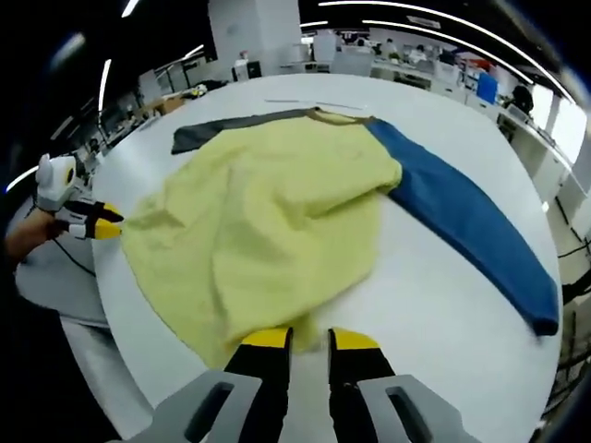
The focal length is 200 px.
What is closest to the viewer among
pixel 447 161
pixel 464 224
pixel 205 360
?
pixel 205 360

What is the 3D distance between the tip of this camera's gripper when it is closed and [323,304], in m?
0.010

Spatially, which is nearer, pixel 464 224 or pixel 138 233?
pixel 464 224

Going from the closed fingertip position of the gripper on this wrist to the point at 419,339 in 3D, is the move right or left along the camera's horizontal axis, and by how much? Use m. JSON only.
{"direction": "right", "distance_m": 0.066}

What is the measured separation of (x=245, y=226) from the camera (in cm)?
15.6

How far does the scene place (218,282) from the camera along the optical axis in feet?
0.442

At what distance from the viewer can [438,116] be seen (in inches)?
13.66

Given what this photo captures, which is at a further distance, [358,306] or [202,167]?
[202,167]

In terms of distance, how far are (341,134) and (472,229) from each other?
0.219 meters

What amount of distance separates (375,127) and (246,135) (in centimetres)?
21.7

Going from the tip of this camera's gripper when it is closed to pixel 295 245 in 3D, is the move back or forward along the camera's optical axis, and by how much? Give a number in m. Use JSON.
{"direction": "forward", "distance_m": 0.021}

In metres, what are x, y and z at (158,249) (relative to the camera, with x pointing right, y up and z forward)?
(-0.162, -0.013, 0.172)

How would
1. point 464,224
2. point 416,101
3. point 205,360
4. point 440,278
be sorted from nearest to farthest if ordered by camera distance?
point 205,360, point 440,278, point 464,224, point 416,101

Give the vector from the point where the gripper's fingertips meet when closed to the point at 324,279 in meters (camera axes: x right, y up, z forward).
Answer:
(0.002, 0.026, 0.008)

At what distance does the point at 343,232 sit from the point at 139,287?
0.214 metres

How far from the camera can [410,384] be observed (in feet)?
0.156

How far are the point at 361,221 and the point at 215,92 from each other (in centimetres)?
125.5

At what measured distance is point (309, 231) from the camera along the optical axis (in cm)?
16.4

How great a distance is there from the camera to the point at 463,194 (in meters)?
0.176

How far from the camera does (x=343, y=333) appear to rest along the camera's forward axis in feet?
0.312

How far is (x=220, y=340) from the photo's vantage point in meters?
0.116

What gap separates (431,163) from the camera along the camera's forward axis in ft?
0.696

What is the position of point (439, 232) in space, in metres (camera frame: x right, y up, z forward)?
(0.124, 0.005, 0.152)

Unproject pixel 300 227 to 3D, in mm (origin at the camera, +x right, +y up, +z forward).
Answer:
(-4, 9, 164)

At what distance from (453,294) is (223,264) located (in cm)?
18.4

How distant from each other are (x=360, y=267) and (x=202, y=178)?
0.759 ft

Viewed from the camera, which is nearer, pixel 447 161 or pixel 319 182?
pixel 319 182
